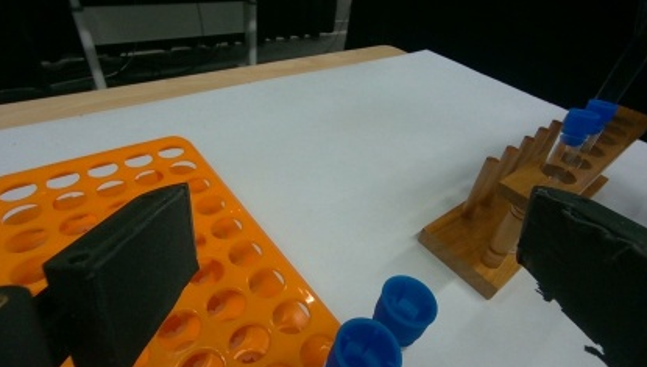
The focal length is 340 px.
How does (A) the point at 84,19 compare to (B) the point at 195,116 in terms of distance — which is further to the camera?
(A) the point at 84,19

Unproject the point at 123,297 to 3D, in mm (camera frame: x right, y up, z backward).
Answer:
(-37, -21, -62)

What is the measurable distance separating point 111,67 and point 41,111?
172.3cm

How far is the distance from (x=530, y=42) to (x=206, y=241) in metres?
1.07

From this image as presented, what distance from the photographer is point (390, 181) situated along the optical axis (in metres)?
0.33

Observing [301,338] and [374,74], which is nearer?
[301,338]

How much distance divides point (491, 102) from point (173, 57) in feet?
6.68

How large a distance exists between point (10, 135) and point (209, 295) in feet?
0.98

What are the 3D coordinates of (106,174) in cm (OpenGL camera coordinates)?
(-18.4, 0.8, -28.7)

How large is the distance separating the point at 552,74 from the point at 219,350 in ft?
3.53

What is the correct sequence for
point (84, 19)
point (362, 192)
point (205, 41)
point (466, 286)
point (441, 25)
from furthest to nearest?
1. point (205, 41)
2. point (84, 19)
3. point (441, 25)
4. point (362, 192)
5. point (466, 286)

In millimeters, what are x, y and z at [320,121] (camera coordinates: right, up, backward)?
(-4, 75, -410)

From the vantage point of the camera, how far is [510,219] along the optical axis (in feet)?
0.72

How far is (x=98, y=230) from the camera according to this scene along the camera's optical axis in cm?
6.5

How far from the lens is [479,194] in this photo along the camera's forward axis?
271 mm

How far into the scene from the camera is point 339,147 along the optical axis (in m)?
0.37

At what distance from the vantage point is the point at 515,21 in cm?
95.4

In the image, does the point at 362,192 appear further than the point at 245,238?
Yes

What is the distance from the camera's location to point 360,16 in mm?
1508

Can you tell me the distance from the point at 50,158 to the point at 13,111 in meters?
0.15

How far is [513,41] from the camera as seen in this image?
97.4cm

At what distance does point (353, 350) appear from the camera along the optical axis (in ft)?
0.27

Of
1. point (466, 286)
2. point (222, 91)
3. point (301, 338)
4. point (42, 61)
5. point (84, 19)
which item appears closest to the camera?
point (301, 338)
